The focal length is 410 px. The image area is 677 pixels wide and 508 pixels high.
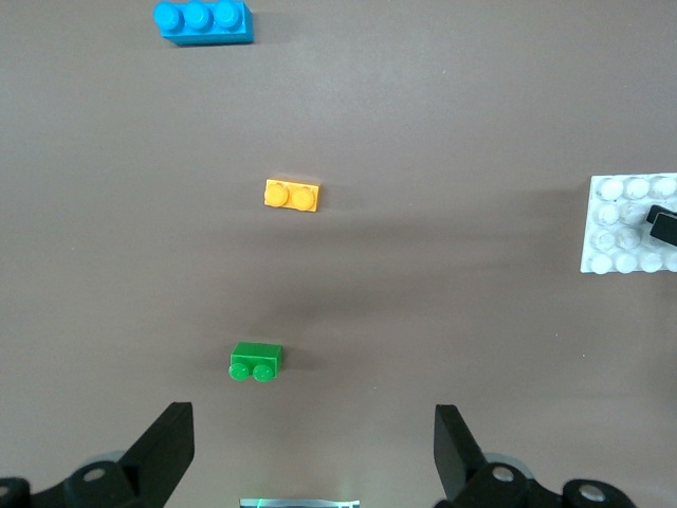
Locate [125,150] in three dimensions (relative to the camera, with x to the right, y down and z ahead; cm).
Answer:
(-27.2, -13.6, 51.2)

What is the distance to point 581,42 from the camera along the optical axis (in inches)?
18.59

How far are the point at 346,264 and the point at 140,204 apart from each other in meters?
0.280

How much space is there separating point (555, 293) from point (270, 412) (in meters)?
0.442

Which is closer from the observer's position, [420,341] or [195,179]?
[195,179]

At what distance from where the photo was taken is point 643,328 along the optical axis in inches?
22.31

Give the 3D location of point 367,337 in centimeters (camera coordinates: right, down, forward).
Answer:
(3.6, 11.0, 57.6)

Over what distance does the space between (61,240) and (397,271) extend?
0.451 meters

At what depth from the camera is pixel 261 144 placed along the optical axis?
1.668 ft

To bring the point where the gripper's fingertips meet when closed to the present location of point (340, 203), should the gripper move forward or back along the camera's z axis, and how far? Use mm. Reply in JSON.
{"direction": "forward", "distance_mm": 362}

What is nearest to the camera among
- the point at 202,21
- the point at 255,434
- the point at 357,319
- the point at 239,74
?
the point at 202,21

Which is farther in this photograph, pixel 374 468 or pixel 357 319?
pixel 374 468

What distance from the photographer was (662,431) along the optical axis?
2.001ft

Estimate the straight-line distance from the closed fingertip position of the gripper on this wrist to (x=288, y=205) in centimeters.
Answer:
35.3

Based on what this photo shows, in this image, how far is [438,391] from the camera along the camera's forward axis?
597mm

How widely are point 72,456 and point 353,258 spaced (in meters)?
0.546

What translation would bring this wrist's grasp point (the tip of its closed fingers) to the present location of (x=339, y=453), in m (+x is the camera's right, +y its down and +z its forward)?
(0.006, 0.238, 0.465)

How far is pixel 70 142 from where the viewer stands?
51.0 cm

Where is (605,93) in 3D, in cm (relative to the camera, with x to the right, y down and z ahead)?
(31.6, -19.7, 48.6)

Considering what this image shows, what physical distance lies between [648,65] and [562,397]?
44.8cm

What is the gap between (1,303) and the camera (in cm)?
57.0

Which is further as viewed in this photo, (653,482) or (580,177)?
(653,482)

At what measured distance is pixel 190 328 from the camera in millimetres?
577

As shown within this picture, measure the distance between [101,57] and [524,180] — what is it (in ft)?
1.762

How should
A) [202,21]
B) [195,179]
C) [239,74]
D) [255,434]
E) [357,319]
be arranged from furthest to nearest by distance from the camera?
[255,434] → [357,319] → [195,179] → [239,74] → [202,21]

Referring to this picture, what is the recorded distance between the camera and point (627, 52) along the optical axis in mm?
474

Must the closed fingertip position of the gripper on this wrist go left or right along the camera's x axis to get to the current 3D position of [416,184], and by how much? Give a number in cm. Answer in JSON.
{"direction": "right", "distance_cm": 10.4}
